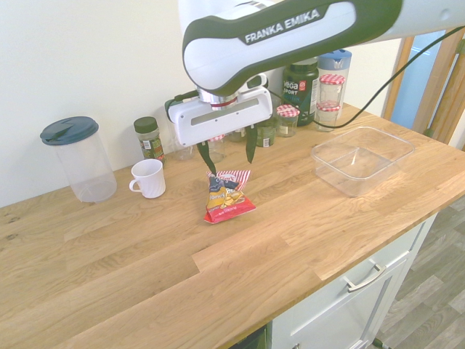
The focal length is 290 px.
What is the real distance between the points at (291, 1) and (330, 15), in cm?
4.1
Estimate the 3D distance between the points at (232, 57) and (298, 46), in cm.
7.8
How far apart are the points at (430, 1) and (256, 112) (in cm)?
34.7
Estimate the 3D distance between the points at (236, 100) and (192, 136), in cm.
10.6
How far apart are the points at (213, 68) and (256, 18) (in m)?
0.076
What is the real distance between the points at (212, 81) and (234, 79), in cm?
2.9
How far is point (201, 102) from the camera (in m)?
0.526
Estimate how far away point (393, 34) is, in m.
0.279
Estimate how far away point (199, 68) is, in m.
0.358
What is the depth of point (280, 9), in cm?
28.7
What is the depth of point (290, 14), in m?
0.284
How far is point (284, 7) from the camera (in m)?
0.285
